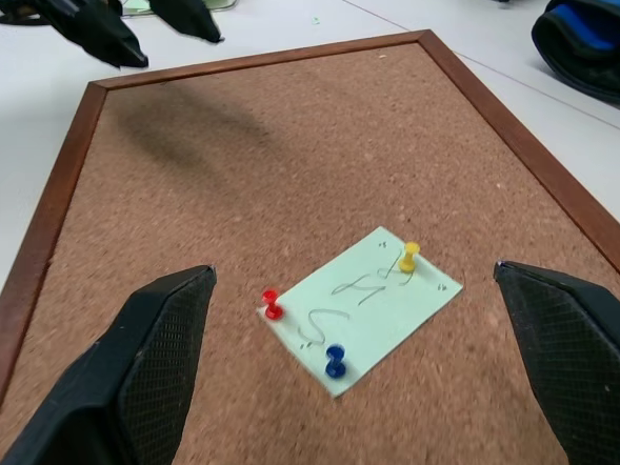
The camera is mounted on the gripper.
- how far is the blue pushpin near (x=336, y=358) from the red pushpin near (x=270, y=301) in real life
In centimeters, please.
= 4
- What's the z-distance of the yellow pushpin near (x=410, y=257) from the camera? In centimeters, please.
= 18
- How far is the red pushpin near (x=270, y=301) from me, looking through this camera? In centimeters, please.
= 17
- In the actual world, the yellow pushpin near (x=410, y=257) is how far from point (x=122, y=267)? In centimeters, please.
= 14
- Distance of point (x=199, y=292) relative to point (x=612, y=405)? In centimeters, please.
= 8
